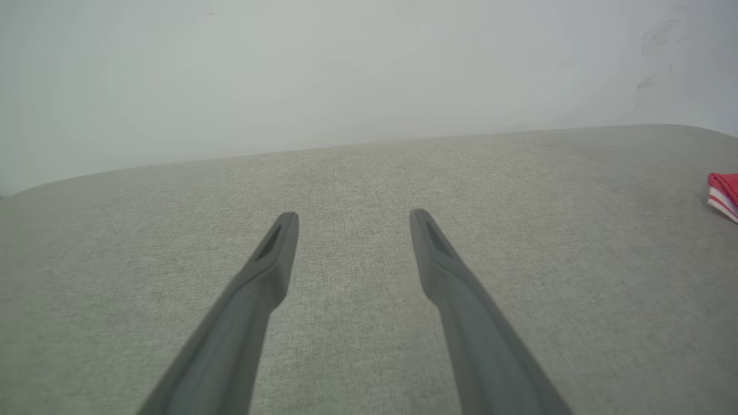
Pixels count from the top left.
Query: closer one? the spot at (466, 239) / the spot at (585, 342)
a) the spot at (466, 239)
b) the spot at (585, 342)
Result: b)
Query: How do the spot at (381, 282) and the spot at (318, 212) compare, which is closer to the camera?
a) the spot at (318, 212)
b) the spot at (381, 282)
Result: b)
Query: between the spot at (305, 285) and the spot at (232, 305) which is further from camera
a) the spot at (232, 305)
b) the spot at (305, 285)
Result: b)
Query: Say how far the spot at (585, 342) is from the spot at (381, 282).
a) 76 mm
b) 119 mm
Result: b)
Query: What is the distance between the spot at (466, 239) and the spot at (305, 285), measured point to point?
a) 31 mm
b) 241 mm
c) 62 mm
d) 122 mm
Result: d)
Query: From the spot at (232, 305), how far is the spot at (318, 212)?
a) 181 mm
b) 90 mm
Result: a)
